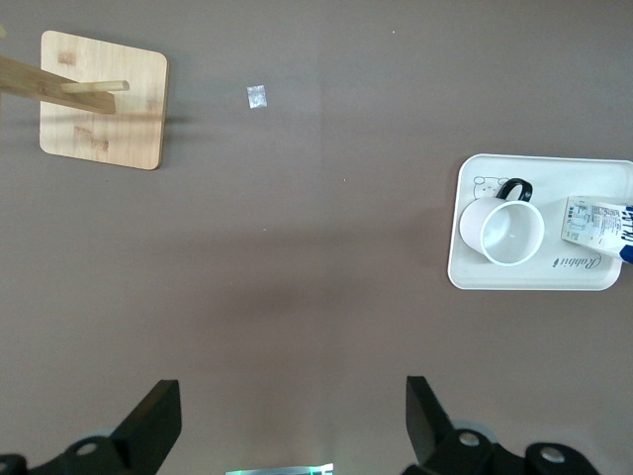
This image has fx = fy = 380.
**Question:** how far away is the cup at (x=511, y=233) from the camera in this shot
1) 24.1 inches
2) 45.1 inches
**Answer:** 1

**Question:** How far back from the lens is the carton at (x=598, y=223)?
1) 8.2 inches
2) 13.5 inches
3) 22.3 inches
**Answer:** 3

**Question:** Is the distance from the camera to point (x=290, y=404) smaller than the distance from the camera to point (x=54, y=48)?
1) No
2) Yes
**Answer:** 1

**Question:** Compute the depth of point (x=537, y=291) in camera coordinates.
1) 15.4 inches
2) 25.7 inches
**Answer:** 2

**Question:** depth from camera for point (x=596, y=47)
1) 22.5 inches
2) 46.0 inches
**Answer:** 1

